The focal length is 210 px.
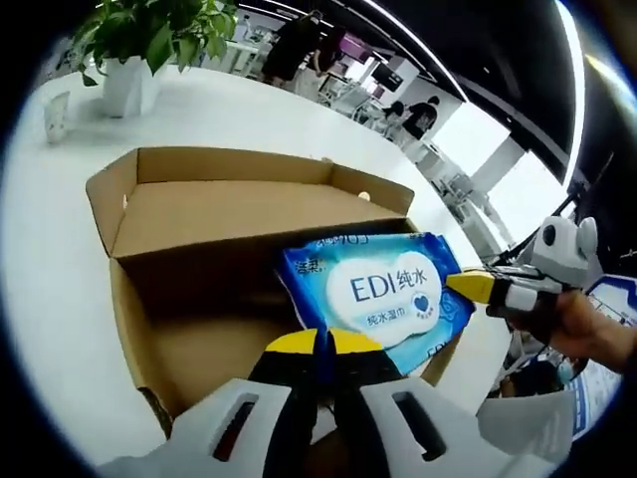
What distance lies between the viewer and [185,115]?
0.30 m

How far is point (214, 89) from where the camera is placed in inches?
17.24

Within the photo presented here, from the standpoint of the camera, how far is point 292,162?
0.936 ft

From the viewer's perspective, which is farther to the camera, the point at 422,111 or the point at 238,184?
the point at 422,111

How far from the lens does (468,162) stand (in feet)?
13.55

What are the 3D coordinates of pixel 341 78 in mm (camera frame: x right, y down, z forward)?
(252, -2537, 2649)

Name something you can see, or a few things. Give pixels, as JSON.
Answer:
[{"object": "open brown cardboard shoe box", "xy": [148, 300]}, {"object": "small cup", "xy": [57, 114]}, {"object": "potted plant", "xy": [129, 85]}]

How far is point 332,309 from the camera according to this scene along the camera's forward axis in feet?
0.44

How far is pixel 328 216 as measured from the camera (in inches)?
7.09

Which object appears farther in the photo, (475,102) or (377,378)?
(475,102)

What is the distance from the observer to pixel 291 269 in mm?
136

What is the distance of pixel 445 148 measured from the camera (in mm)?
4571

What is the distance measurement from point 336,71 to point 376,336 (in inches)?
142.08

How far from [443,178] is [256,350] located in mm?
5291

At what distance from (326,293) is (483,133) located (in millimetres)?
6032

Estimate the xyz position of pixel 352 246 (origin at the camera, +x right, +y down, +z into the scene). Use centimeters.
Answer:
(2.1, 0.7, 16.3)

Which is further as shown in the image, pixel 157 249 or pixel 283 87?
pixel 283 87

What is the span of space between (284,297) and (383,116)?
11.709 feet
